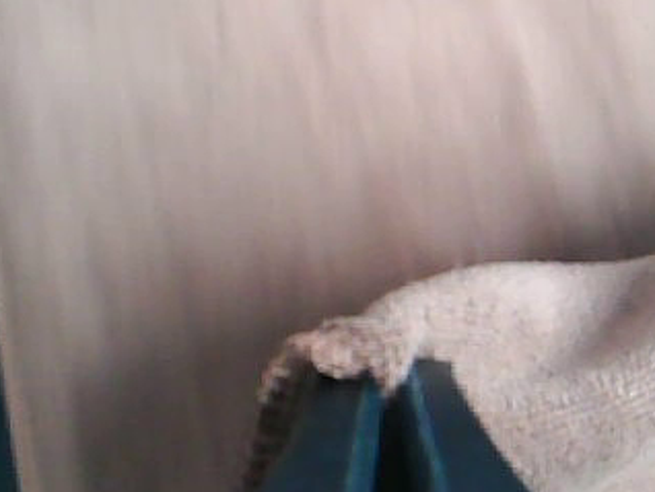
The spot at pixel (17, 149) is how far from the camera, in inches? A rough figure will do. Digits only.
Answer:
10
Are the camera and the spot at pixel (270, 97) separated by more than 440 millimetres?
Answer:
No
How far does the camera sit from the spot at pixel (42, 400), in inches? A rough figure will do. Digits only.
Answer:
9
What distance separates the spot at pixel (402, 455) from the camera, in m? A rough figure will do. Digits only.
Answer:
0.10
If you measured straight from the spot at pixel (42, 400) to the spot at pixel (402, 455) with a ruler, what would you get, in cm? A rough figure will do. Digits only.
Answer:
15
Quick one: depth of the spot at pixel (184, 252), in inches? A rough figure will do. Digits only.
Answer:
10
